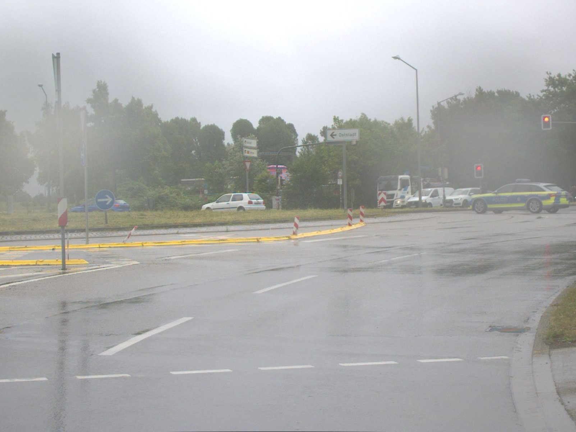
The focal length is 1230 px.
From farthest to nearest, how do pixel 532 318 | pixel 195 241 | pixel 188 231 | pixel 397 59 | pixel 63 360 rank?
1. pixel 397 59
2. pixel 188 231
3. pixel 195 241
4. pixel 63 360
5. pixel 532 318

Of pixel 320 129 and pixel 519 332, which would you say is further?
pixel 320 129

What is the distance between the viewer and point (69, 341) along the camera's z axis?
21.3 metres

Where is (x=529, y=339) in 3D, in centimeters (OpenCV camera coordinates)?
(241, 122, 1232)

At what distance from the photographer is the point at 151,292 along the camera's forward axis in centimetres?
2140

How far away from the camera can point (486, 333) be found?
41.6ft

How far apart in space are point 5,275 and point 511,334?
11.0 metres

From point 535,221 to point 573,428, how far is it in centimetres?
5094

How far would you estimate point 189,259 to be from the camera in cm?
2332

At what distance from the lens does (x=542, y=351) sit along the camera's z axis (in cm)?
1115

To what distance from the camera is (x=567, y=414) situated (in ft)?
27.4

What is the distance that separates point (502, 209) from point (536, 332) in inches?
1831

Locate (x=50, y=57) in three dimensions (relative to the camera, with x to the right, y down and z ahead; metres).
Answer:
(-4.08, -2.71, 21.17)

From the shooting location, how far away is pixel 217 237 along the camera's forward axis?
31268 millimetres

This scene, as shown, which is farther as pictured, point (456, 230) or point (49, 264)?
point (456, 230)

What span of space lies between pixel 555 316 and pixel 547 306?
1.63 m

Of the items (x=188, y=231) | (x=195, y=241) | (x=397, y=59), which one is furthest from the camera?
(x=397, y=59)

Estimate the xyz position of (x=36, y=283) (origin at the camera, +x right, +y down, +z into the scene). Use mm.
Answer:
(-3762, 994, 18364)

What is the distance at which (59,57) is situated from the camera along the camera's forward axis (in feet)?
69.5

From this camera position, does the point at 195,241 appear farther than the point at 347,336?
No

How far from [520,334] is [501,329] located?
1.33 feet

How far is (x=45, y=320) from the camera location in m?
21.1

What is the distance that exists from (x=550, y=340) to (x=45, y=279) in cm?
972
